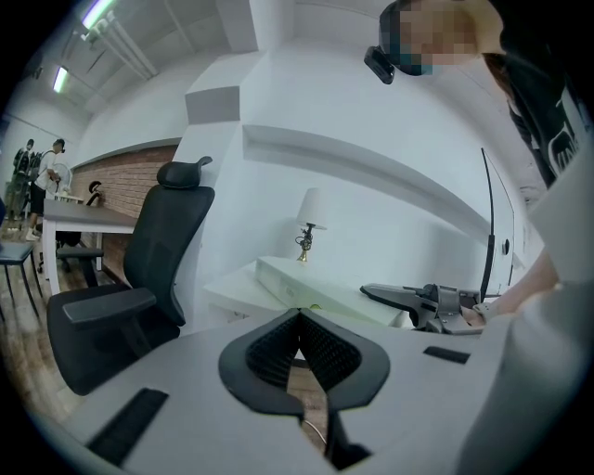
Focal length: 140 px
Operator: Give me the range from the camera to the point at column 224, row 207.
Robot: 74.4cm.
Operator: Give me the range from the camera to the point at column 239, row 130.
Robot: 66.4cm.
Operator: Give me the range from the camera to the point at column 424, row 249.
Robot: 82.0cm.
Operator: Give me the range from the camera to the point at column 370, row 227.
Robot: 81.6cm.
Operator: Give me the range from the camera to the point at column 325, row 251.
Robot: 81.2cm.
